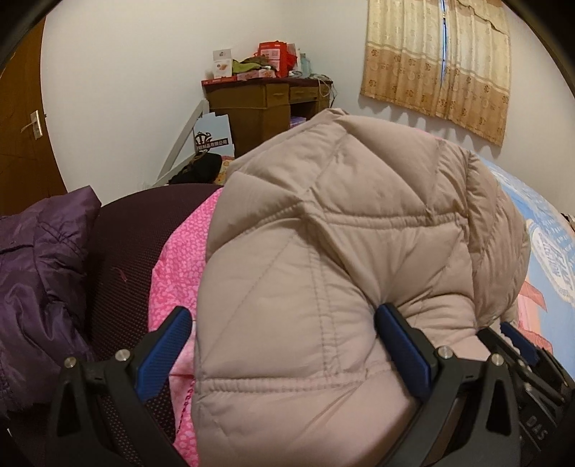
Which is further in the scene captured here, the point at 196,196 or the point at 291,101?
the point at 291,101

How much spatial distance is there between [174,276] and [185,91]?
1559mm

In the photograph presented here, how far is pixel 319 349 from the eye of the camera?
0.231 feet

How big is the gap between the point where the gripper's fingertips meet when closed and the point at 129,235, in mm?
242

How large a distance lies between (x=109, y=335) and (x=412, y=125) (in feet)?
7.465

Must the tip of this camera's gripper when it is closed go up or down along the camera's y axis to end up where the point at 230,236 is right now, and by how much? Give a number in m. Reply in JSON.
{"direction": "up", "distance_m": 0.038}

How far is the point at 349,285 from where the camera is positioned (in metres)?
0.087

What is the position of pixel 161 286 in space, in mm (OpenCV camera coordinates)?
(-108, 39, 177)

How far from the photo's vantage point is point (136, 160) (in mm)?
1105

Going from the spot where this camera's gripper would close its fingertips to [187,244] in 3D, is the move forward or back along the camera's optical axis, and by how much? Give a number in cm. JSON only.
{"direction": "forward", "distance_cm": 9.6}

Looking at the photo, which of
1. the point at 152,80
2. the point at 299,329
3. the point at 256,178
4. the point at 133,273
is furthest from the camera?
the point at 152,80

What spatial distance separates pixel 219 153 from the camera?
57.85 inches

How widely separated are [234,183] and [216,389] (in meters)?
0.099

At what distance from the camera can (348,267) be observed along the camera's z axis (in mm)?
89

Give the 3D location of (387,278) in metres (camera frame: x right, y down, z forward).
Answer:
(0.048, 0.016, 0.090)

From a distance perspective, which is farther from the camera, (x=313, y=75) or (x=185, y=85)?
(x=313, y=75)

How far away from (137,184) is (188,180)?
14.44 inches

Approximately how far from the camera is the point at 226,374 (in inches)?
2.64

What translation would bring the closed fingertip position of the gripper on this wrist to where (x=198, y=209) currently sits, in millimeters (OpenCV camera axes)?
(-109, -80, 143)

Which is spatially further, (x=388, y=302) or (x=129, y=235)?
(x=129, y=235)

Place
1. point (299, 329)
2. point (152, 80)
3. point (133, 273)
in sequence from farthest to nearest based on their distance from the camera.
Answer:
point (152, 80) > point (133, 273) > point (299, 329)

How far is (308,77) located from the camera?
60.45 inches

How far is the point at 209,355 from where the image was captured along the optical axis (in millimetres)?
72

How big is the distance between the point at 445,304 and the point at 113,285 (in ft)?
0.944

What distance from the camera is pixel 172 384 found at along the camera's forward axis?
119 millimetres

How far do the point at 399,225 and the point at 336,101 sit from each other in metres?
2.290

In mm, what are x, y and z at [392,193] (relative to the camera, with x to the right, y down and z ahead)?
(53, -23, 92)
